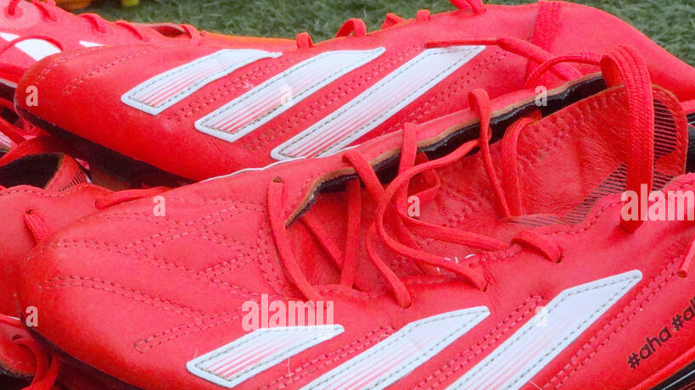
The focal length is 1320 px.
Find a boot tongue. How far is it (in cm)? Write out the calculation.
Pixel: (574, 161)
Opposite edges: (439, 199), (684, 115)
Size in pixels = √((684 − 439)² + (199 − 115)²) = 259 px
Real size ≈ 7.9 cm
Depth = focal length × real size / size in pixels = 1320 × 7.9 / 259 = 40.3 cm
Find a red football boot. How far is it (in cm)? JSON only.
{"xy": [382, 86], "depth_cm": 44.7}
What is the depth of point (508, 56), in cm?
44.9
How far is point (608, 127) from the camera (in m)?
0.398
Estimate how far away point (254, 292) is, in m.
0.368
